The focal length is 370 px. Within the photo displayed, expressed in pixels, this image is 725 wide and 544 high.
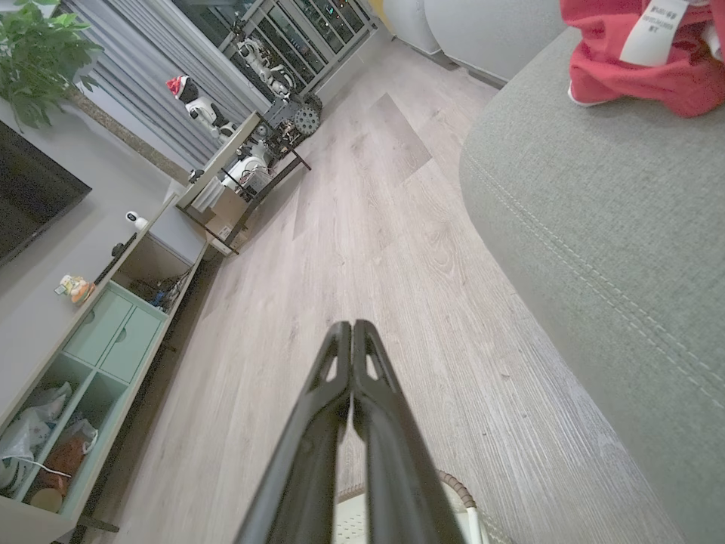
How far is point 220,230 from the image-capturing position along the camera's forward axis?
7.930ft

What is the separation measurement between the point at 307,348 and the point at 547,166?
917 mm

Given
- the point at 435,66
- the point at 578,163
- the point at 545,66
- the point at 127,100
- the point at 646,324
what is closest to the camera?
the point at 646,324

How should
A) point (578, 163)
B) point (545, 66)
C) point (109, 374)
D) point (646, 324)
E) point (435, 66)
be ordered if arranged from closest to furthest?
1. point (646, 324)
2. point (578, 163)
3. point (545, 66)
4. point (109, 374)
5. point (435, 66)

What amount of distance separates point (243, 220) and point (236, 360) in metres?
1.303

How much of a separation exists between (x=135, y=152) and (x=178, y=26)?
120.6 cm

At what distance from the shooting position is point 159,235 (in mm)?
2193

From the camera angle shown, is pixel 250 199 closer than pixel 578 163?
No

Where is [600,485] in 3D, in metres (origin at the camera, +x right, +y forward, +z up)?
(0.282, 0.453, -0.253)

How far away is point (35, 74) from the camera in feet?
7.614

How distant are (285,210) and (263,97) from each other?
6.358 feet

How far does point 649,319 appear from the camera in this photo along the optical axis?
0.202 metres

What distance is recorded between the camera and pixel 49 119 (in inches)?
98.37

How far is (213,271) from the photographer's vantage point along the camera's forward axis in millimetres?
2606

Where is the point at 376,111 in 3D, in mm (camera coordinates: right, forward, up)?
(81, 2202, 929)

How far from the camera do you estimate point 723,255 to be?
183 mm

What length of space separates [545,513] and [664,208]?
426 mm

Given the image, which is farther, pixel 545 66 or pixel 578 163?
pixel 545 66

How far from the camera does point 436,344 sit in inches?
30.26

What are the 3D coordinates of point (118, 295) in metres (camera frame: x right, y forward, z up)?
(-1.165, 1.759, -0.115)

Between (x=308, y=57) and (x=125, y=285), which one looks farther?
(x=308, y=57)

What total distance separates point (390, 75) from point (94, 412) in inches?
99.43

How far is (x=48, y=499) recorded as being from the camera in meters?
1.261
